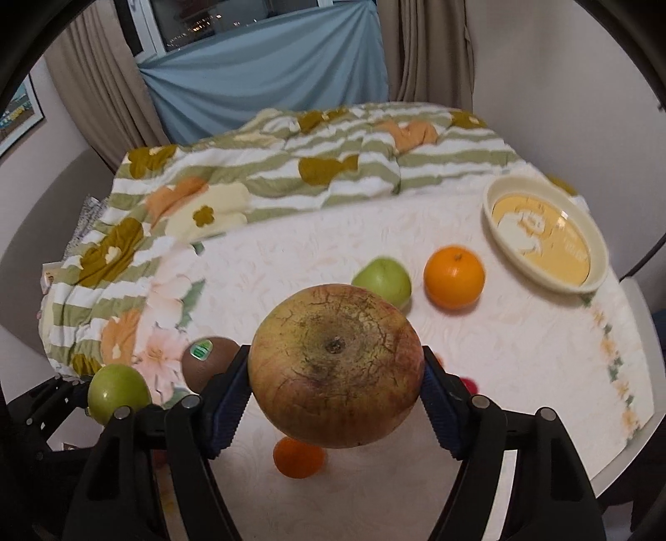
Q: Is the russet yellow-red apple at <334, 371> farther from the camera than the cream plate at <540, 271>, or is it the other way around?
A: The cream plate.
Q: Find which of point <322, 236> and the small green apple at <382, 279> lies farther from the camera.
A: Point <322, 236>.
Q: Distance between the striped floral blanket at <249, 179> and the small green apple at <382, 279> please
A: 63.5cm.
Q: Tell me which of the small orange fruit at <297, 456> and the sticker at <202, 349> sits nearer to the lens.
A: The small orange fruit.
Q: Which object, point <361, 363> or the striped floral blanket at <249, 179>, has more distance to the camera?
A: The striped floral blanket at <249, 179>.
